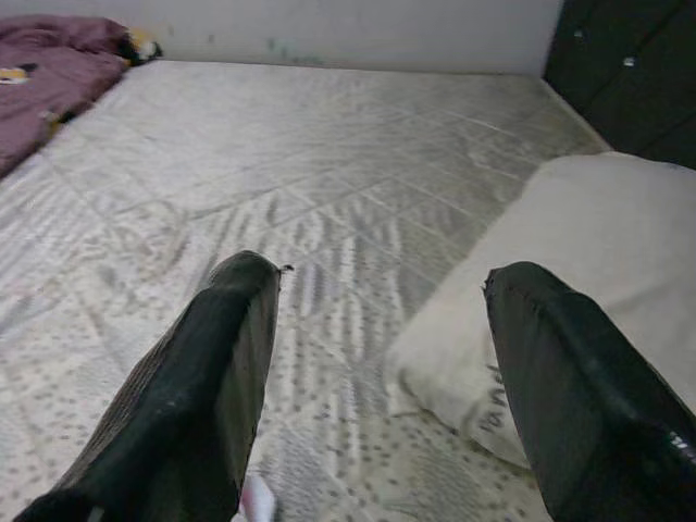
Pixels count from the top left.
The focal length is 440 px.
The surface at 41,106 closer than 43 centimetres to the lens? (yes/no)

no

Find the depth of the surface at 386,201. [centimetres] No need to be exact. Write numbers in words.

seventy-eight centimetres

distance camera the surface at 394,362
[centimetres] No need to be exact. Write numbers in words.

forty-five centimetres

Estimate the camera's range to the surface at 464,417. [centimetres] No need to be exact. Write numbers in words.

forty centimetres

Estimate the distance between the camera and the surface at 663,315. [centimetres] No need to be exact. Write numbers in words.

thirty-eight centimetres

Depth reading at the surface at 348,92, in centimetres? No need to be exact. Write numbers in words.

one hundred eighteen centimetres

